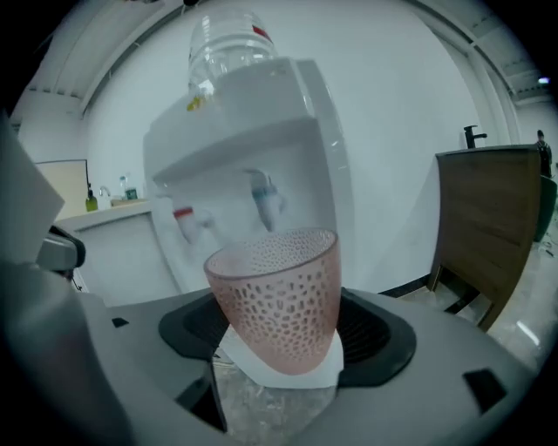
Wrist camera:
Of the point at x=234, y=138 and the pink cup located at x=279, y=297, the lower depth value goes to the pink cup located at x=279, y=297.
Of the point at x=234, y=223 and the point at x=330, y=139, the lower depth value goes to the point at x=330, y=139.
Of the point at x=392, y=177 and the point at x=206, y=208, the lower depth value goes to the point at x=392, y=177.
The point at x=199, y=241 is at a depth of 205 millimeters.
